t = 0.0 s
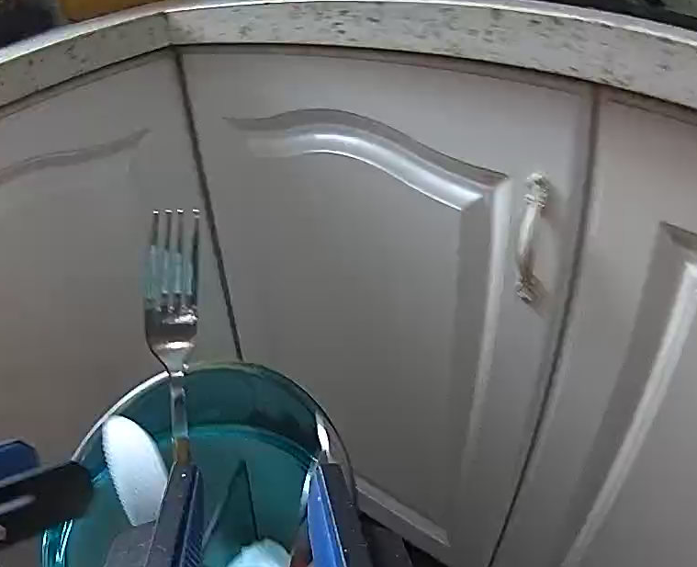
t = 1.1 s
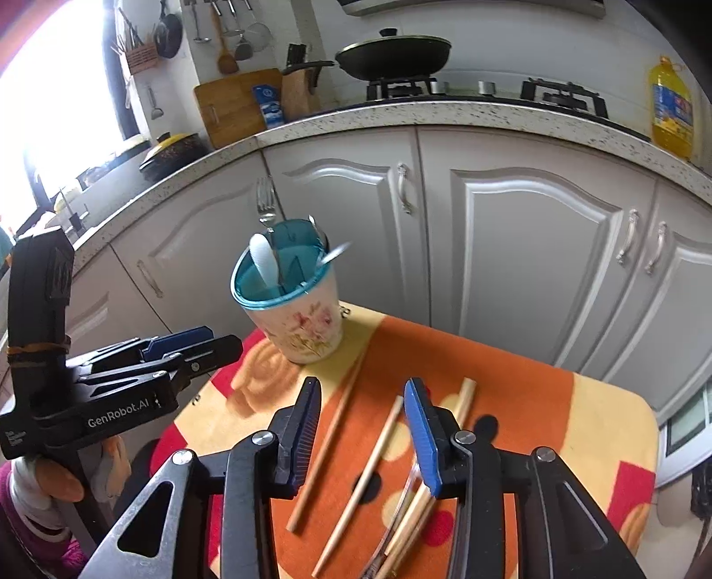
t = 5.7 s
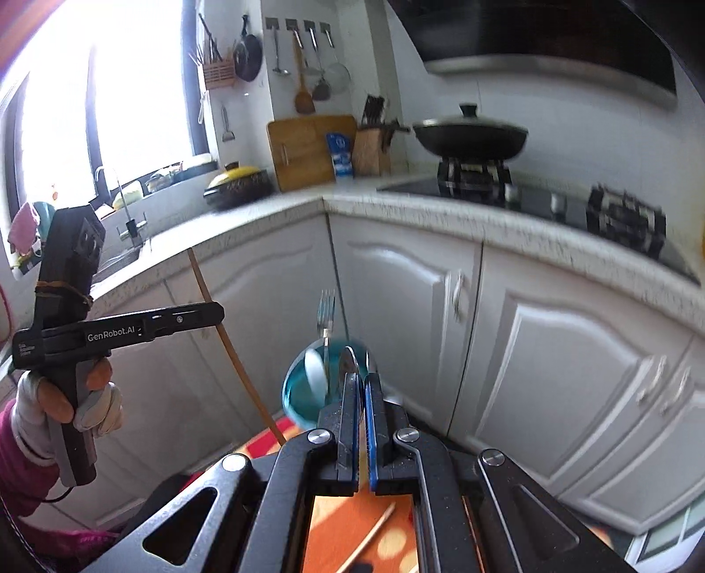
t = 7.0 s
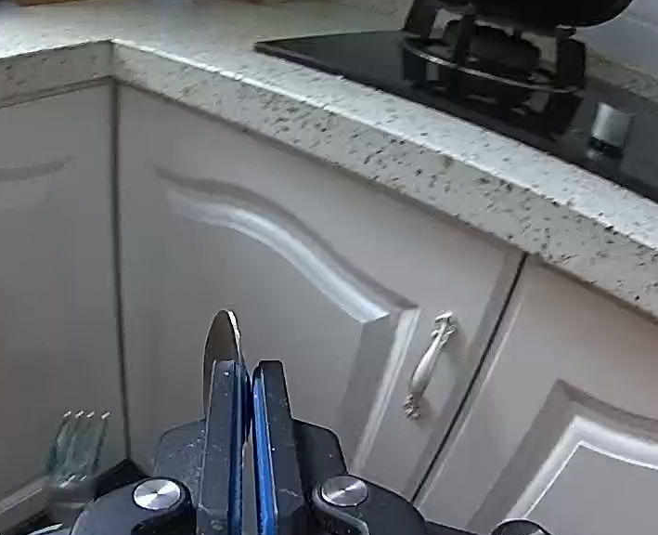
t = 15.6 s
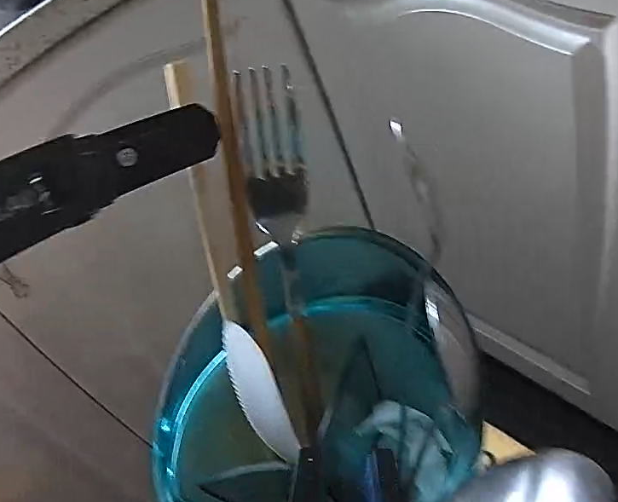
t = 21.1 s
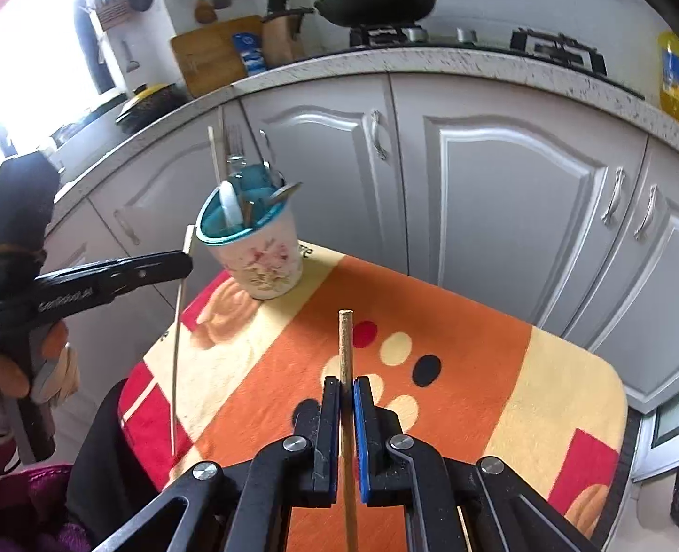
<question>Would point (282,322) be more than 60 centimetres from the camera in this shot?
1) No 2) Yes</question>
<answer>1</answer>
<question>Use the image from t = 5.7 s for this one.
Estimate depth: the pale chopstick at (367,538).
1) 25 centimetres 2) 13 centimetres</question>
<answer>1</answer>
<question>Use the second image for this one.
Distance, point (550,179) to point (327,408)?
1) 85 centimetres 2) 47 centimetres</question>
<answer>2</answer>
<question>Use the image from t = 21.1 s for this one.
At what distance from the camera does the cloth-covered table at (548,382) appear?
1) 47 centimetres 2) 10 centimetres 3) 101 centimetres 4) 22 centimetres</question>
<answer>4</answer>
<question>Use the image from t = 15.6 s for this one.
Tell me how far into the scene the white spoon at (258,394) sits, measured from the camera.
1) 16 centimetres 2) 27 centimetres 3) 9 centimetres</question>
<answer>1</answer>
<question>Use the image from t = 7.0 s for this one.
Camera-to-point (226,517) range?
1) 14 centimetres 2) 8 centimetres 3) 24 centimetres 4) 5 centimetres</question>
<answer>2</answer>
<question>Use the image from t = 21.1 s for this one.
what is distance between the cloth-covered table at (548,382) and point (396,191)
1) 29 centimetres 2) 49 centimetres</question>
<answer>2</answer>
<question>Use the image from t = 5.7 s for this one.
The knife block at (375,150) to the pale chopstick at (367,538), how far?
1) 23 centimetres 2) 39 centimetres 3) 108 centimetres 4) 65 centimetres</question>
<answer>3</answer>
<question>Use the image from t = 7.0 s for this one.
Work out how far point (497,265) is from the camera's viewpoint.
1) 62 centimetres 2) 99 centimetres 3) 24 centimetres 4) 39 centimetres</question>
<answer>4</answer>
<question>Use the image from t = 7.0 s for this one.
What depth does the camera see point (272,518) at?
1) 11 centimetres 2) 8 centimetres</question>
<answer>2</answer>
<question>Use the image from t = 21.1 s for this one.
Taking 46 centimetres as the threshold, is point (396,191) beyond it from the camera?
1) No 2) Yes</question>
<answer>2</answer>
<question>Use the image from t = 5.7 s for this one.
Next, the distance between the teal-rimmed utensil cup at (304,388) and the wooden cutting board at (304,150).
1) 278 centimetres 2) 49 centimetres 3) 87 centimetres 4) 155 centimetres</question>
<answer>3</answer>
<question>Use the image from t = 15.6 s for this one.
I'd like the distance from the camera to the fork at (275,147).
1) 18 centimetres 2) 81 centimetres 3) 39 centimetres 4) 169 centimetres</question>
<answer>1</answer>
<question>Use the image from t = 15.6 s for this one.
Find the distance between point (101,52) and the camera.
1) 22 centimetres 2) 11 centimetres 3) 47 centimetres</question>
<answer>3</answer>
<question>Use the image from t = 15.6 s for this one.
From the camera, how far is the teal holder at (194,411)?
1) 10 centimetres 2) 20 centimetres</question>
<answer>2</answer>
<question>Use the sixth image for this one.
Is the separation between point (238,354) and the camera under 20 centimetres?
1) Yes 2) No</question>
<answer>2</answer>
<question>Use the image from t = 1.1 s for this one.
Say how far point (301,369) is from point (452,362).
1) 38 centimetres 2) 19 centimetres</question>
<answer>2</answer>
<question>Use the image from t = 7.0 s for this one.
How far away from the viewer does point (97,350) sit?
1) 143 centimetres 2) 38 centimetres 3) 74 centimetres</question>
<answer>3</answer>
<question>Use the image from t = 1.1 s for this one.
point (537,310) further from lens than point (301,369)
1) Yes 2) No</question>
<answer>1</answer>
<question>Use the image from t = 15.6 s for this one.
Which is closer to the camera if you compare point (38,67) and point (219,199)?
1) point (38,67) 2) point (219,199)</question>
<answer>2</answer>
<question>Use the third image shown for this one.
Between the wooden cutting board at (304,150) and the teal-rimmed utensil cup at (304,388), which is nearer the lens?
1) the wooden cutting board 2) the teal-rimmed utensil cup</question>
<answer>2</answer>
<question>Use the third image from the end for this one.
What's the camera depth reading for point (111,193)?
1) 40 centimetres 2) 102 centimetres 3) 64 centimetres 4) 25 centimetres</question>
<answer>3</answer>
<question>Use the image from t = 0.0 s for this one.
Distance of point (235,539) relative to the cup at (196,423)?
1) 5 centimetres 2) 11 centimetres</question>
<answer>1</answer>
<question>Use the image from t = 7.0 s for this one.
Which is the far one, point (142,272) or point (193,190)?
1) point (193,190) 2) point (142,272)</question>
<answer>2</answer>
